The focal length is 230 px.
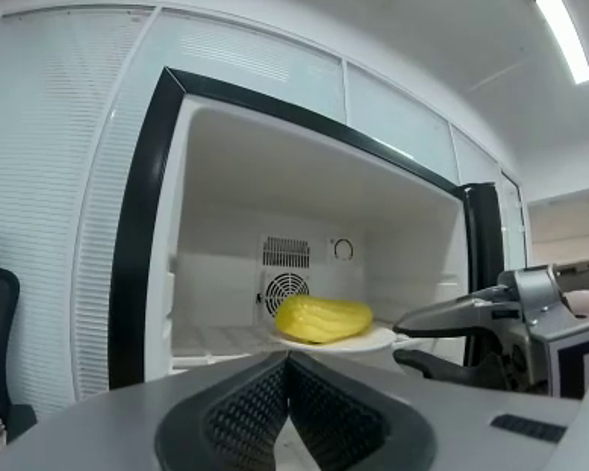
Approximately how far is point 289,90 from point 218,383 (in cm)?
116.4

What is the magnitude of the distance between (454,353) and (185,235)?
1.343 feet

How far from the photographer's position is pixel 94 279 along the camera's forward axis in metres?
0.574

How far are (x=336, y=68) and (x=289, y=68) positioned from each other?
32.4 cm

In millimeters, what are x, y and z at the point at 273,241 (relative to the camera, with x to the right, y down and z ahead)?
(-34, 10, 360)

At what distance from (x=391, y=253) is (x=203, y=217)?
0.313 m

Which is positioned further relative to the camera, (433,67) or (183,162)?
(433,67)

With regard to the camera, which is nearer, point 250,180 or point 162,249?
point 162,249

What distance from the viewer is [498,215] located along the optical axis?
10.34 inches

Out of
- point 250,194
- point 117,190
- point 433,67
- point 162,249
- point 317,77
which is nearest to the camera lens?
point 162,249

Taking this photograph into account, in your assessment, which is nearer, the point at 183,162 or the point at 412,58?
the point at 183,162

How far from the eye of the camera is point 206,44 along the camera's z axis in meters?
0.840

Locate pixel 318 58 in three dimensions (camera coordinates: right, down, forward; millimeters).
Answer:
(141, -996, 1099)

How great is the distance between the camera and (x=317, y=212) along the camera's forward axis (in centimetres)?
34.4

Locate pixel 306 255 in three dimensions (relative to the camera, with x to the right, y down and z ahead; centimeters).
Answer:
(2.1, 3.3, 38.5)

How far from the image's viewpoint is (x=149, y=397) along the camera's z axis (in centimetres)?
5.8

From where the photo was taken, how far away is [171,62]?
761 mm

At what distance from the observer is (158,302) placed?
110 millimetres

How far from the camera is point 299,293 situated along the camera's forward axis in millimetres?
366

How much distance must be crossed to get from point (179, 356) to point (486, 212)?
1.322 feet

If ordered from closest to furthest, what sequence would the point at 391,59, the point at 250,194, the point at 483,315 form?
the point at 483,315 < the point at 250,194 < the point at 391,59

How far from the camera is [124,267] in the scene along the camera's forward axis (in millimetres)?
102

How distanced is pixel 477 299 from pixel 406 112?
1.584 metres
